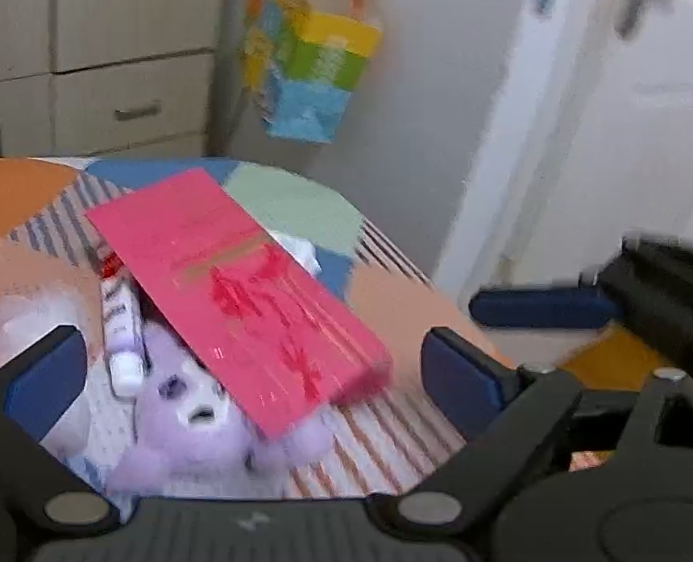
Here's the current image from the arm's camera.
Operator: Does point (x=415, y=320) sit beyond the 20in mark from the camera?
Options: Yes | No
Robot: No
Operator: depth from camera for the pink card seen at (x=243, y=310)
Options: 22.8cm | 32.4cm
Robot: 32.4cm
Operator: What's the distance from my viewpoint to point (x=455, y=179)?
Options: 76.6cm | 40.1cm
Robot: 76.6cm
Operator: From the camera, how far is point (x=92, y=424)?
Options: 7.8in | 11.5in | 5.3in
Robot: 11.5in
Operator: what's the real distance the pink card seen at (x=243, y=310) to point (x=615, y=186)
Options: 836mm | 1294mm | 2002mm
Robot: 836mm
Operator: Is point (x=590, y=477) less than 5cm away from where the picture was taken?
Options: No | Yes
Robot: No
